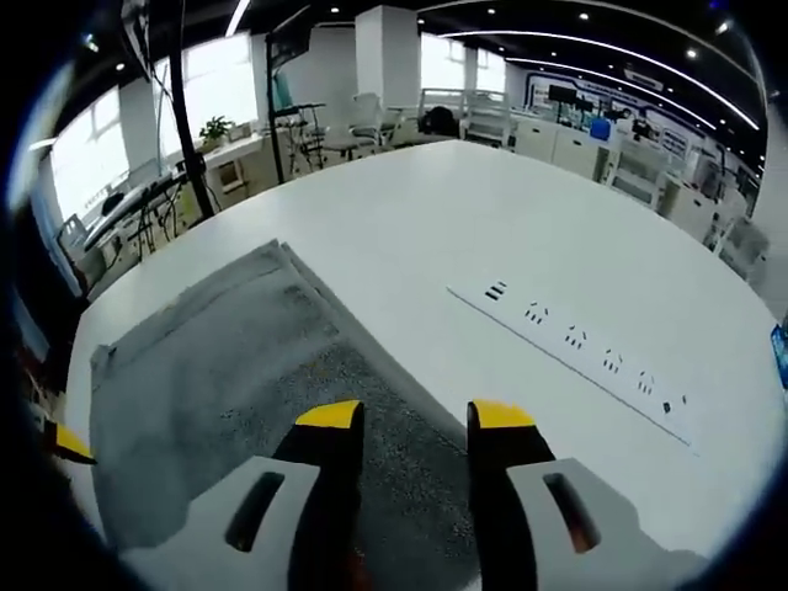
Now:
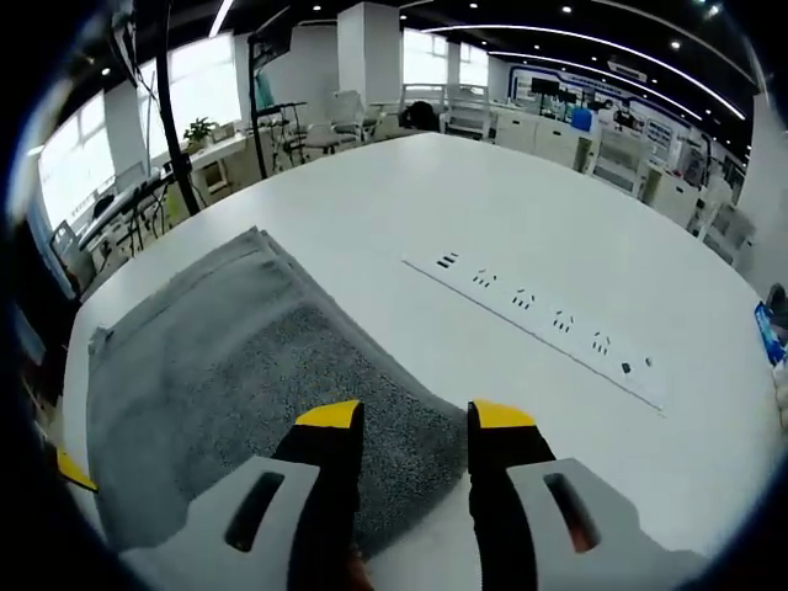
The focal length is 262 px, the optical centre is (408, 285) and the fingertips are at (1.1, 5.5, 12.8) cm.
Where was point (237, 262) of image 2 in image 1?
[256, 282]
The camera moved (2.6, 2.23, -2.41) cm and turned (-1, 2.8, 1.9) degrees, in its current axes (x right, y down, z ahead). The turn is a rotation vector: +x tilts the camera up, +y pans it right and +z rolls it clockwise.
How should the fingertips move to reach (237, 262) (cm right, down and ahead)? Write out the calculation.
Match in image 1: (256, 282)
Lens distortion: too large to triangulate
Depth by eye ≈ 26.2 cm
Right of the camera ≈ -20.5 cm
Down from the camera ≈ -2.8 cm
Offset = (right, down, depth) - fingertips = (-20.5, -2.8, 26.2) - (1.1, 5.5, 12.8) = (-21.6, -8.3, 13.4) cm
Between the fingers? no
